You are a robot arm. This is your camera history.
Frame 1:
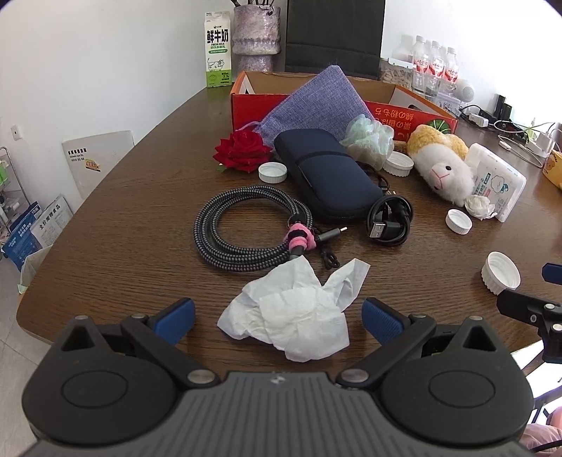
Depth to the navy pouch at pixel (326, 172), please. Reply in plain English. From the lens, the navy pouch at pixel (326, 172) is about 23 centimeters away.
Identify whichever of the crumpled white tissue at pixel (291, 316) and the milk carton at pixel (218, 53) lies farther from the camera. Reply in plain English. Given the crumpled white tissue at pixel (291, 316) and the milk carton at pixel (218, 53), the farther one from the lens is the milk carton.
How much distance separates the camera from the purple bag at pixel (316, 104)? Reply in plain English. The range from the camera to the purple bag at pixel (316, 104) is 28 centimeters.
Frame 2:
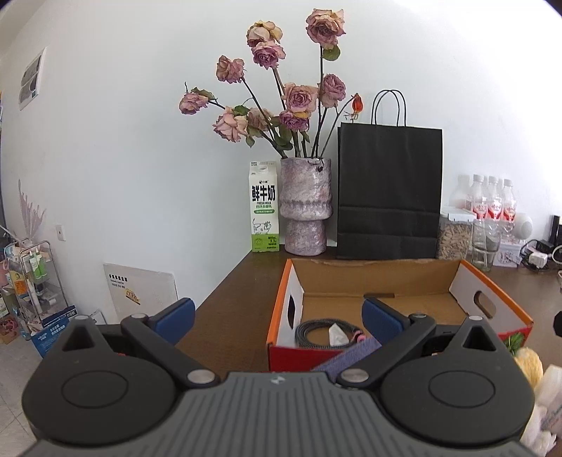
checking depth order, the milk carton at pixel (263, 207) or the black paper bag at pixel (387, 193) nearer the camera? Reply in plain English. Looking at the milk carton at pixel (263, 207) and the black paper bag at pixel (387, 193), what sits nearer the lens is the black paper bag.
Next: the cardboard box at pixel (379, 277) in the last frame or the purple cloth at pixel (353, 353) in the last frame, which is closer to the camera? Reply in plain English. Of the cardboard box at pixel (379, 277) in the last frame and the purple cloth at pixel (353, 353) in the last frame, the one in front from the camera's view is the purple cloth.
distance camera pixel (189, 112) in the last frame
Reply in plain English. The depth at pixel (189, 112) in the last frame is 54 centimeters.
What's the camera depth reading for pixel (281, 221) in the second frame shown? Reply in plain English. The distance from the camera to pixel (281, 221) in the second frame shown is 70 centimeters.
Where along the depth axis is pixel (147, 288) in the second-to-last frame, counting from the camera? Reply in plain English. Along the camera's viewing axis, pixel (147, 288) in the second-to-last frame is 17 centimeters out.
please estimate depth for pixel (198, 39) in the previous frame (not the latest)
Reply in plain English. Along the camera's viewing axis, pixel (198, 39) in the previous frame (not the latest) is 62 centimeters out.
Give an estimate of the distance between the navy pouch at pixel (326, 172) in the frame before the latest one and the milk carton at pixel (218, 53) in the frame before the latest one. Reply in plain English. The milk carton at pixel (218, 53) in the frame before the latest one lies at a distance from the navy pouch at pixel (326, 172) in the frame before the latest one of about 61 centimeters.
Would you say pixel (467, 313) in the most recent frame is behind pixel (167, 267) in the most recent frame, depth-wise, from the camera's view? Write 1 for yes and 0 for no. 0
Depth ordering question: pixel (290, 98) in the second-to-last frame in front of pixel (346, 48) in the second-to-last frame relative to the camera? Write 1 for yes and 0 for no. 1
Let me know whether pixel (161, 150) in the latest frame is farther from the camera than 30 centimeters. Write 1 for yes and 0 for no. 1
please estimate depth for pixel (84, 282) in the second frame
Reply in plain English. Pixel (84, 282) in the second frame lies at roughly 111 centimeters from the camera.
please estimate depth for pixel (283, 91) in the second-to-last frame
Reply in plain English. The camera is separated from pixel (283, 91) in the second-to-last frame by 48 centimeters.
